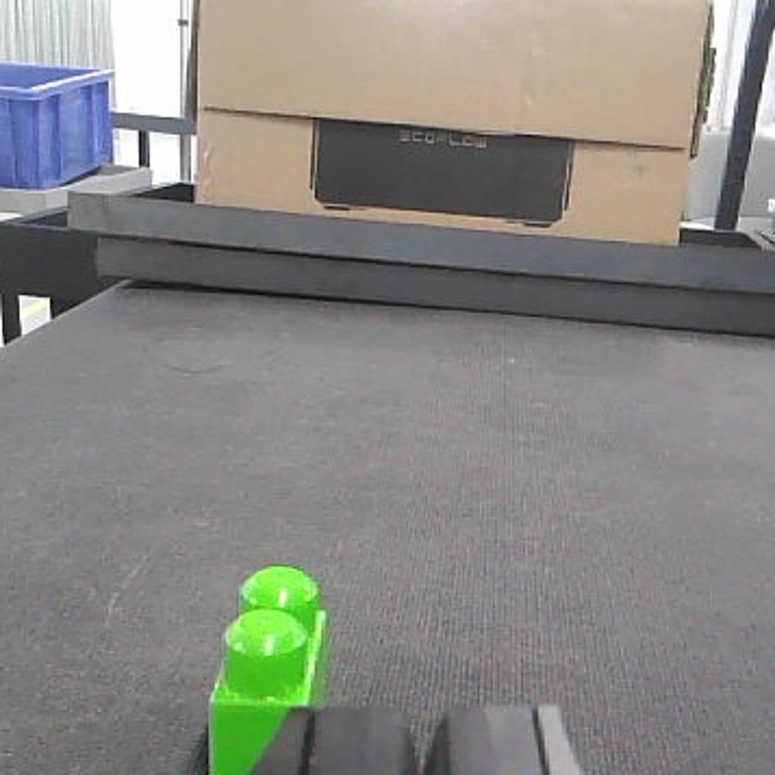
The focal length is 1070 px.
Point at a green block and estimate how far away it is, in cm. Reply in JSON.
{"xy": [276, 641], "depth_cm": 34.0}
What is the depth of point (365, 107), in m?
0.977
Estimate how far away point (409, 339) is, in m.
0.930
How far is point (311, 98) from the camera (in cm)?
97.4
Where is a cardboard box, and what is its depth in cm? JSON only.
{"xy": [541, 118], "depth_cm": 97.5}
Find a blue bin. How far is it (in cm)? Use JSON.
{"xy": [24, 124], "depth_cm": 160.7}
